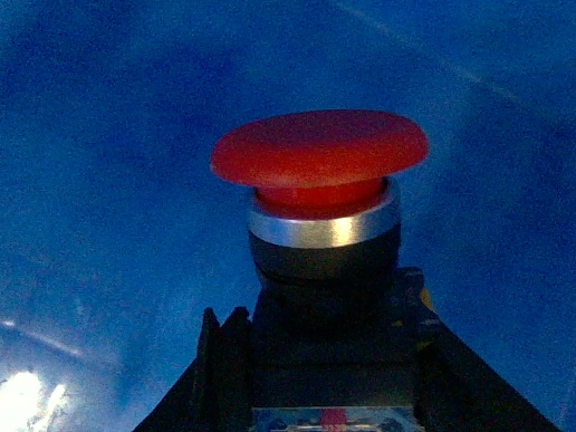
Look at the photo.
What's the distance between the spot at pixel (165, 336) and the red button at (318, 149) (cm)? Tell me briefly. The distance is about 12.0 cm.
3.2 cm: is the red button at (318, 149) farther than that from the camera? yep
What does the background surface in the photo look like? It is a deep blue, somewhat shiny surface with a bright reflection in one corner.
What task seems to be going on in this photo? Gripping or handling a push button
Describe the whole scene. A push button with a wide red mushroom-shaped cap, a shiny silver ring and a black body is seen close up, with dark gripper parts around its lower end. Behind it is a glossy blue surface with faint pale lines and a bright glare at the lower left. The image is dim and grainy.
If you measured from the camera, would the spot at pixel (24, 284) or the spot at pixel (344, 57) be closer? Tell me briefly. The spot at pixel (24, 284) is closer to the camera.
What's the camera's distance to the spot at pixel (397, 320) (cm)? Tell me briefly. 8.5 cm, roughly.
